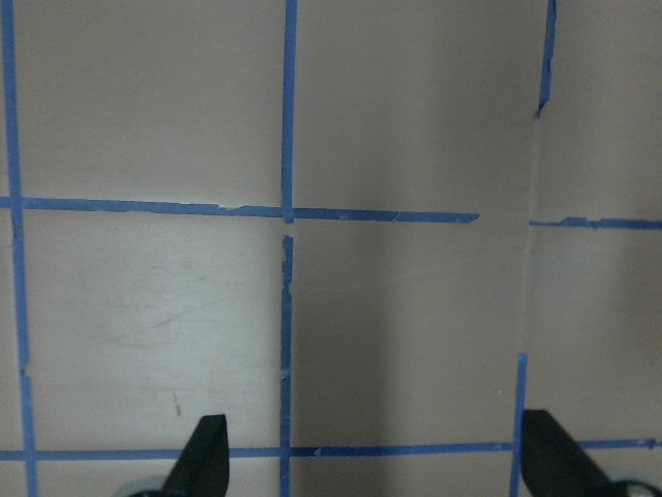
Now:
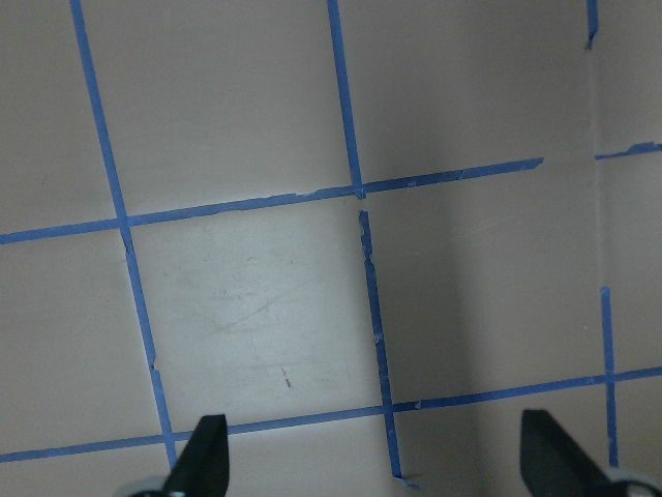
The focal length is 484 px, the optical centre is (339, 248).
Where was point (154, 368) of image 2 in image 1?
[25, 373]
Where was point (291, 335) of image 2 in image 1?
[188, 358]
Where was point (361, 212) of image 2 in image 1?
[286, 237]
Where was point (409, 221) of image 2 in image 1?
[335, 254]
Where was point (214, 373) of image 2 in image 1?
[94, 388]
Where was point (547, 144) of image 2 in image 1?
[486, 200]
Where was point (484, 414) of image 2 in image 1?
[383, 470]
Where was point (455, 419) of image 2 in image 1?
[353, 472]
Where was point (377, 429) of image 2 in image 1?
[269, 472]
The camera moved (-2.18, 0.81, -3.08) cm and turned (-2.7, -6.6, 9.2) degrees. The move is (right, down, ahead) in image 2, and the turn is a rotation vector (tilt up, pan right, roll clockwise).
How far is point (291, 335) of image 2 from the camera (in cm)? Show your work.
In image 1: (188, 358)
Lens distortion: small
With the camera's turn undone = (188, 358) rotated by (2.7, 6.6, -9.2) degrees = (265, 349)
Parallax in x = 265 - 291 = -26 px
Pixels from centre = 265 - 339 = -74 px
Depth = (focal length * move right - pixels from centre * move ahead) / parallax = (484 * (-2.18) - (-74) * (-3.08)) / (-26) = (-1055.12 - 227.92) / (-26) = -1283.04 / (-26) = 49.3 cm
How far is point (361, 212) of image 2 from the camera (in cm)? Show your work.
In image 1: (286, 237)
Lens distortion: small
With the camera's turn undone = (286, 237) rotated by (2.7, 6.6, -9.2) degrees = (339, 218)
Parallax in x = 339 - 361 = -22 px
Pixels from centre = 339 - 339 = 0 px
Depth = (focal length * move right - pixels from centre * move ahead) / parallax = (484 * (-2.18) - 0 * (-3.08)) / (-22) = (-1055.12 - 0) / (-22) = -1055.12 / (-22) = 48.0 cm
